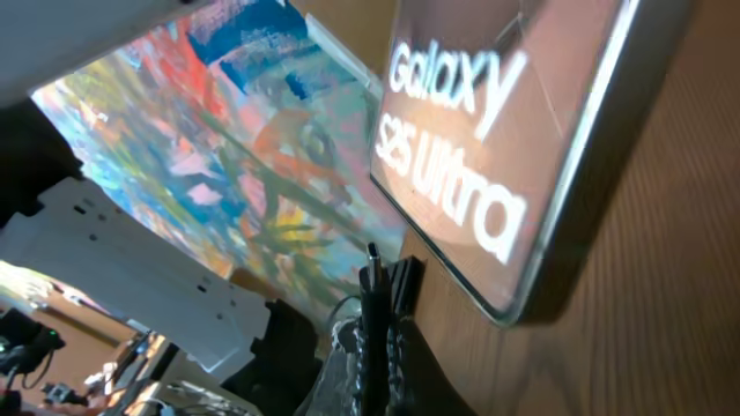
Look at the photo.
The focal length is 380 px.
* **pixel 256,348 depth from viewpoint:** 12.7 in
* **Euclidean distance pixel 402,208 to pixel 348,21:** 27.3 in
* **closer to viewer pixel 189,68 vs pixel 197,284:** pixel 197,284
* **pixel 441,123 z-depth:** 2.9 in
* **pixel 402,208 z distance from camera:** 3.5 in
